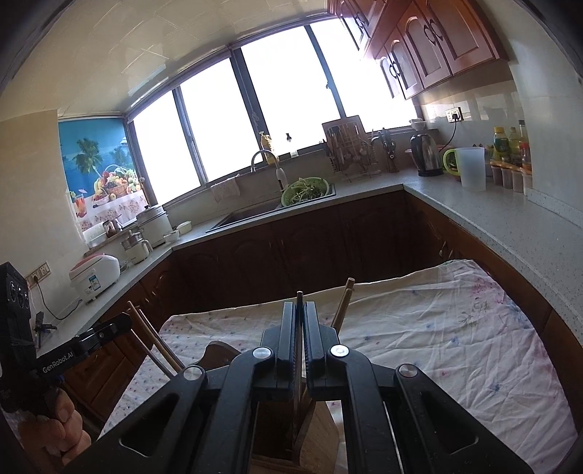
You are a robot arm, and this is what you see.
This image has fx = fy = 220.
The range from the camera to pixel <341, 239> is 45 in.
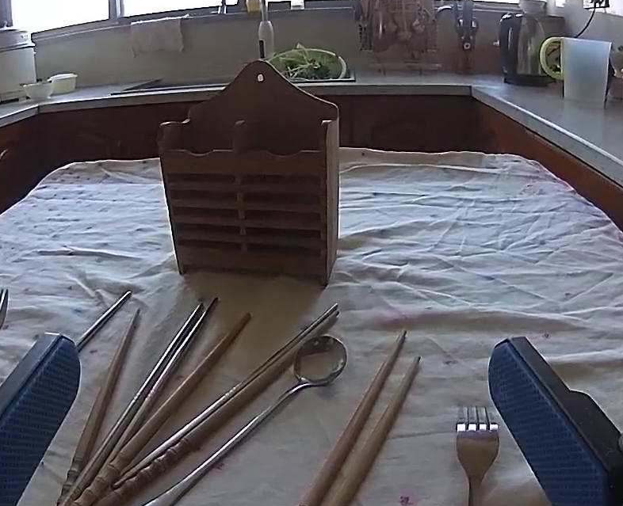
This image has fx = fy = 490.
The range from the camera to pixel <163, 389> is 12 in.
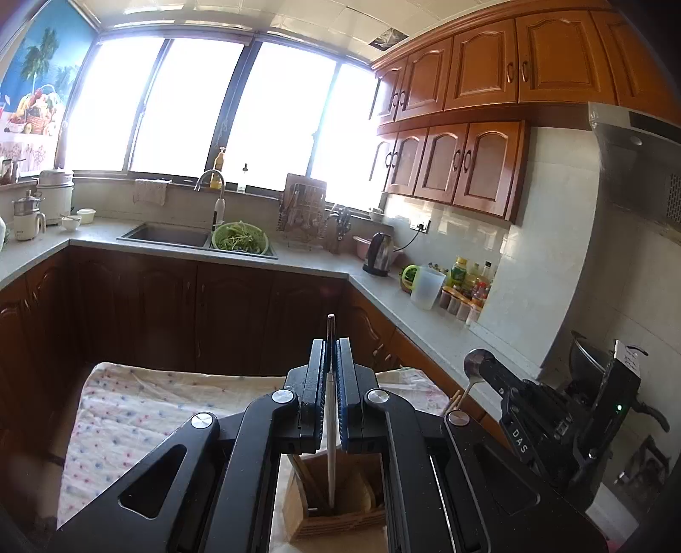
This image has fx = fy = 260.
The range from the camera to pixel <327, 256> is 60 in.
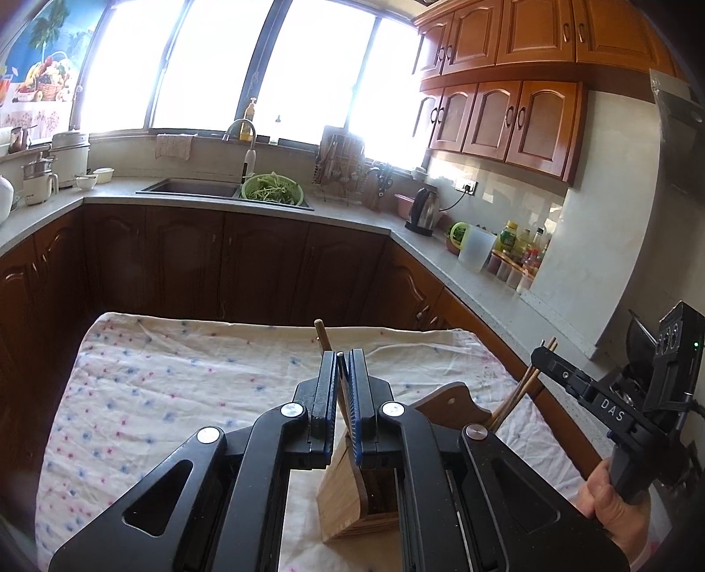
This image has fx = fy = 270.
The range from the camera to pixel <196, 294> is 44 in.
